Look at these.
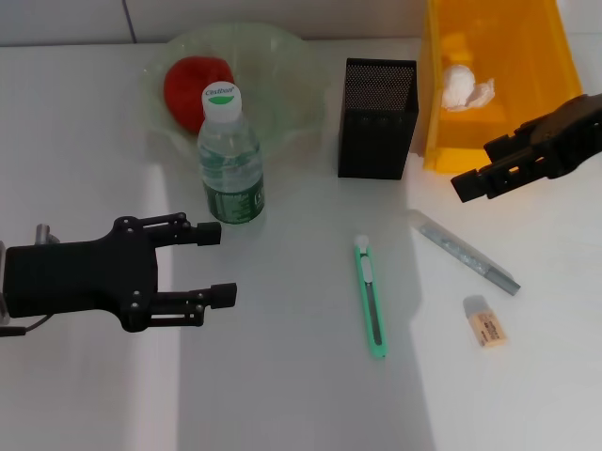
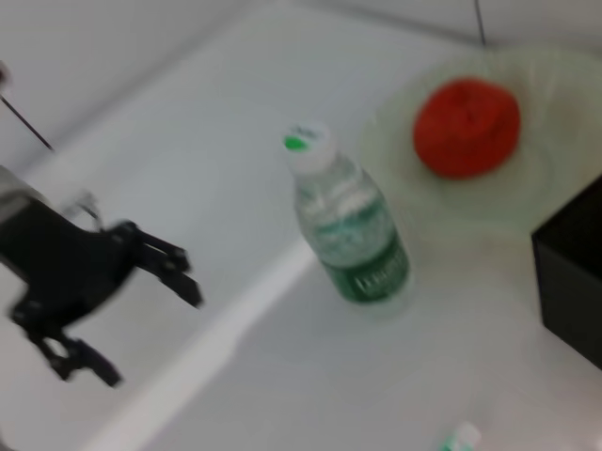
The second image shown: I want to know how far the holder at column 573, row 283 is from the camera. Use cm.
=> 31.0
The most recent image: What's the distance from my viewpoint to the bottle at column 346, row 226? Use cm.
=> 35.9
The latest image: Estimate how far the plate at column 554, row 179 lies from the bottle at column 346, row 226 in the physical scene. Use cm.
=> 20.0
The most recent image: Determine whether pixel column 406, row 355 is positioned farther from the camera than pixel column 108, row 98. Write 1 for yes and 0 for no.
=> 0
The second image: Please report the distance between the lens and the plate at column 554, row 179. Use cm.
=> 45.4
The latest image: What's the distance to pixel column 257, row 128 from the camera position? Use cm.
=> 65.7
